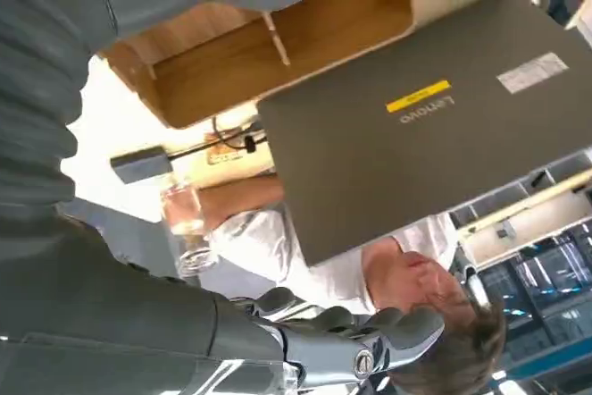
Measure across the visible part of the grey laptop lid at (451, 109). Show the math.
Real size ≈ 35.4 cm
Edge pixels: (285, 182), (591, 49)
Apparent size = sqrt((591 - 285)^2 + (182 - 49)^2) = 334 px
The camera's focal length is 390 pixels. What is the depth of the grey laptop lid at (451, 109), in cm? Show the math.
Distance from the camera = focal length * real size / apparent size = 390 * 35.4 / 334 = 41.3 cm
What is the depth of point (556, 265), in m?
4.734
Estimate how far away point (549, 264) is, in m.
4.765
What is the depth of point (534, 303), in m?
4.726
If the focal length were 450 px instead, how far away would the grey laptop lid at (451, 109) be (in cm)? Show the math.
Distance from the camera = focal length * real size / apparent size = 450 * 35.4 / 334 = 47.7 cm
